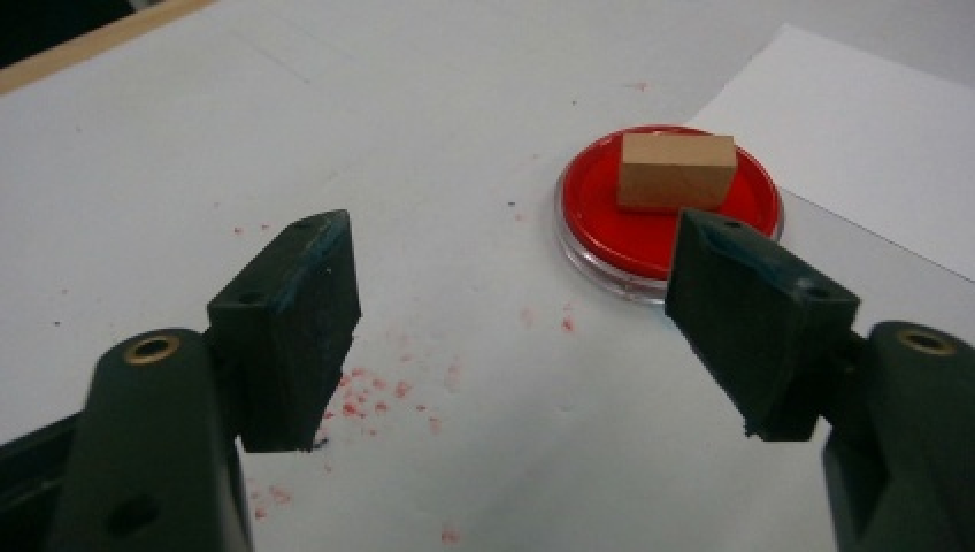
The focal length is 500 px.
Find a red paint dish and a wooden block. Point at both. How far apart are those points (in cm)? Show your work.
Red paint dish: pixel (617, 242), depth ~ 17.2 cm
Wooden block: pixel (679, 166), depth ~ 16.3 cm
Gap across the image ~ 3.0 cm
Depth gap = 17.2 - 16.3 = 0.9 cm
Distance = sqrt(gap across the image**2 + depth gap**2) = sqrt(3.0**2 + 0.9**2) = 3.1 cm
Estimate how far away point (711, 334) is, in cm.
9.6
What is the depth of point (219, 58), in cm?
30.8
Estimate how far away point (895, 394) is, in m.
0.06
